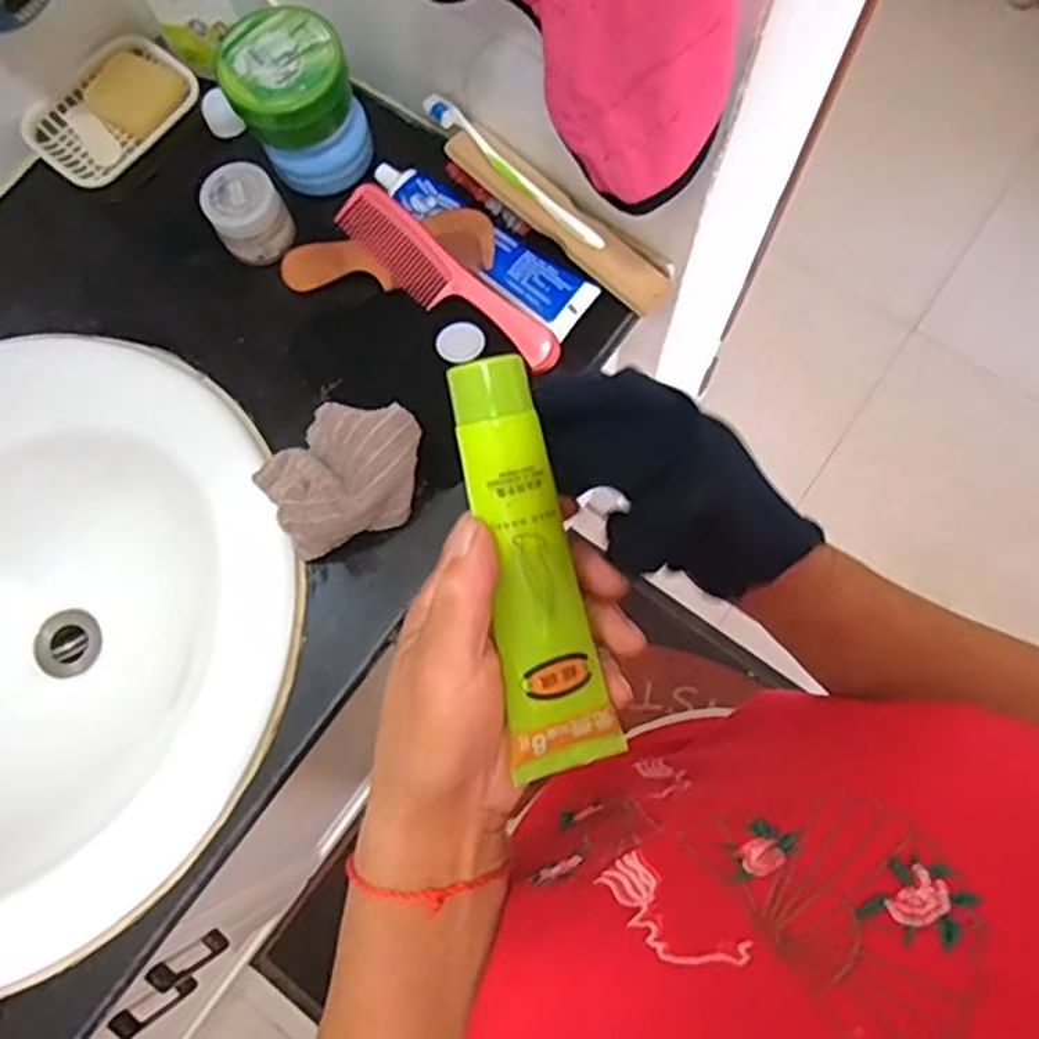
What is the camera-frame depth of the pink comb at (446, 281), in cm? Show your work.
Opposite edges: (346, 203), (547, 371)
Physical size parallel to the image plane ~ 20.7 cm
Size in the image = sqrt((547 - 346)**2 + (371 - 203)**2) = 262 px
Focal length ~ 790 px
Distance = focal length * physical size / size in the image = 790 * 20.7 / 262 = 62.4 cm
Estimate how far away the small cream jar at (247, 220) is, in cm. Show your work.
Opposite edges: (218, 167), (277, 261)
Physical size parallel to the image plane ~ 8.9 cm
Size in the image = sqrt((277 - 218)**2 + (261 - 167)**2) = 111 px
Distance = focal length * physical size / size in the image = 790 * 8.9 / 111 = 63.3 cm
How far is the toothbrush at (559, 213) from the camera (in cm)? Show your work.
Opposite edges: (426, 99), (605, 246)
Physical size parallel to the image plane ~ 18.5 cm
Size in the image = sqrt((605 - 426)**2 + (246 - 99)**2) = 232 px
Distance = focal length * physical size / size in the image = 790 * 18.5 / 232 = 63.0 cm
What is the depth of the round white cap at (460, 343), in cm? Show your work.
Opposite edges: (434, 343), (486, 343)
Physical size parallel to the image plane ~ 4.0 cm
Size in the image = 486 - 434 = 52 px
Distance = focal length * physical size / size in the image = 790 * 4.0 / 52 = 60.8 cm
